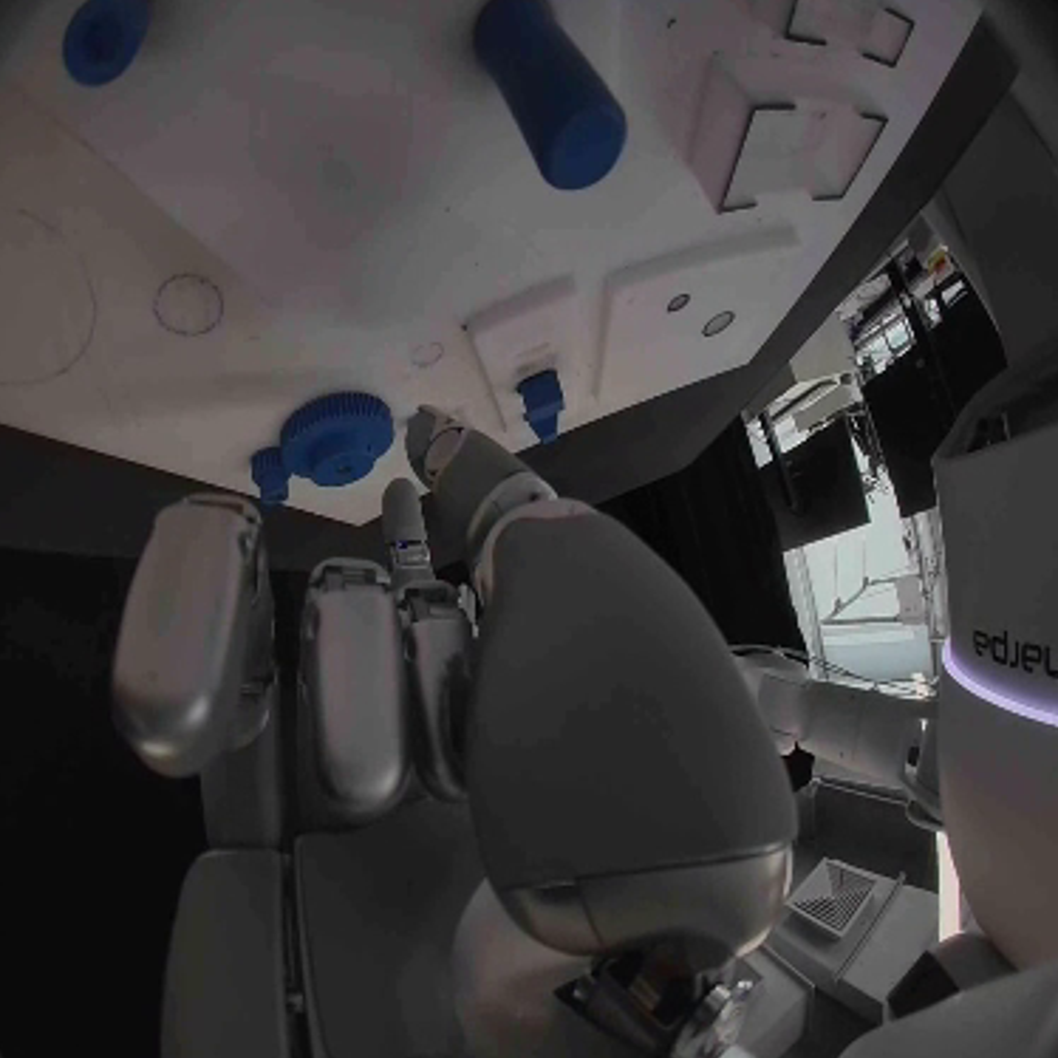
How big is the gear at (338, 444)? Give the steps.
Actual size ≈ 4.3 cm
Edges: (323, 396), (351, 482)
Apparent size = √((351 - 323)² + (482 - 396)²) = 90 px
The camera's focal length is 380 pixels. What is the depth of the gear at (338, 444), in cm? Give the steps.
Distance from the camera = focal length × actual size / apparent size = 380 × 4.3 / 90 = 18.2 cm
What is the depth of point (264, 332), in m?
0.114
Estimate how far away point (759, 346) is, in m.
0.248
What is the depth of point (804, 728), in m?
0.410
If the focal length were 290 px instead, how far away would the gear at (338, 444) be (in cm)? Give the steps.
Distance from the camera = focal length × actual size / apparent size = 290 × 4.3 / 90 = 13.9 cm
